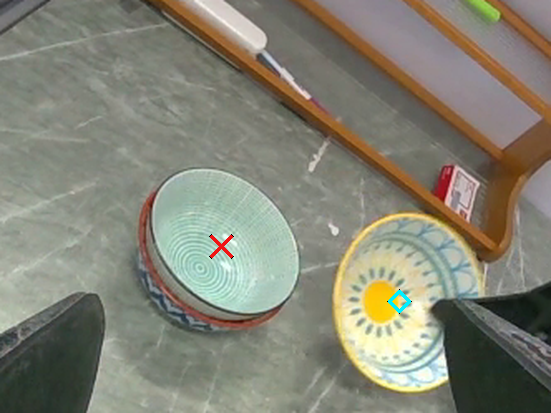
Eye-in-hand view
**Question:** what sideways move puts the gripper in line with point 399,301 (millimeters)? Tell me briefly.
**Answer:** For point 399,301: 92 mm to the right.

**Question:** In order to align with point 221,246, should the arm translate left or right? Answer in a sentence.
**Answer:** I'm going with left.

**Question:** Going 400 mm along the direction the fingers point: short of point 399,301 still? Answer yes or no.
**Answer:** no

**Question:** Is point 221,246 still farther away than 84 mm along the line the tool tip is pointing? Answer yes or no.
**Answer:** yes

